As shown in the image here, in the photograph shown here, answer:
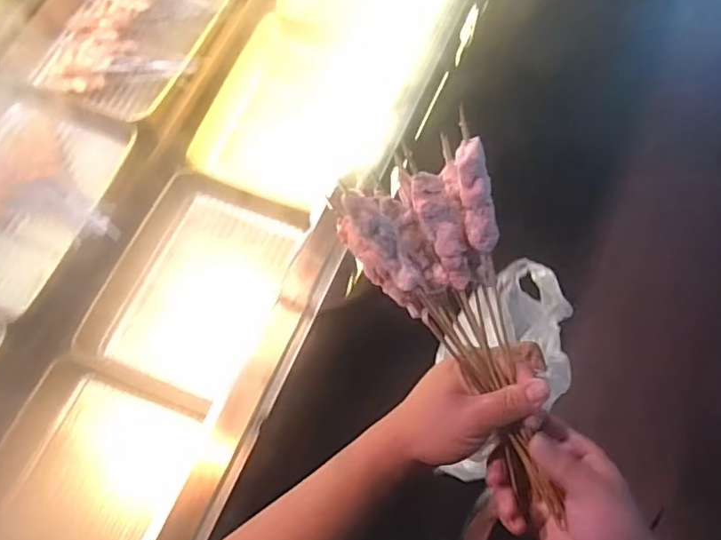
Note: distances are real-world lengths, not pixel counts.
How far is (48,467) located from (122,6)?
0.777 metres

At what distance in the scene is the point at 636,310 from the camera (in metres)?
1.719

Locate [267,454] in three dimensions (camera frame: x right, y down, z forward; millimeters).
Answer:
(-148, 296, 930)

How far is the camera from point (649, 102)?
181.2 centimetres

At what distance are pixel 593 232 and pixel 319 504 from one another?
5.128ft

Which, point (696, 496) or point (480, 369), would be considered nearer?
point (480, 369)

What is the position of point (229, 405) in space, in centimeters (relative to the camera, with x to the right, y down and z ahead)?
(-18.0, 19.0, 81.9)

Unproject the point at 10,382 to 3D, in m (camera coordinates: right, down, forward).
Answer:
(-0.490, 0.161, 0.852)

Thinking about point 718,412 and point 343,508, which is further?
point 718,412

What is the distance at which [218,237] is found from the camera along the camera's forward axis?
1.040 metres

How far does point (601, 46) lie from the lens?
70.78 inches

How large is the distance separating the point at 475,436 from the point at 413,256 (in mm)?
136

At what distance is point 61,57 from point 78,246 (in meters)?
0.367

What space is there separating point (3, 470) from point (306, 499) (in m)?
0.639

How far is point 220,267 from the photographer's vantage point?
3.416 ft

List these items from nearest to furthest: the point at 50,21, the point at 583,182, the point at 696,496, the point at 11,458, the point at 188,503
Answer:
1. the point at 188,503
2. the point at 11,458
3. the point at 50,21
4. the point at 696,496
5. the point at 583,182

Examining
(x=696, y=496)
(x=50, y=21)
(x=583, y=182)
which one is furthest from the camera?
(x=583, y=182)

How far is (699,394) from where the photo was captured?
64.13 inches

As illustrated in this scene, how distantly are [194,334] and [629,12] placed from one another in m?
1.650

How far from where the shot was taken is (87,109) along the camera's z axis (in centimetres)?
93.2

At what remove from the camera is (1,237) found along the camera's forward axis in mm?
948

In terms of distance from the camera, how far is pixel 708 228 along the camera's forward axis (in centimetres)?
173.3

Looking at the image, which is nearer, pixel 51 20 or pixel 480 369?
pixel 480 369
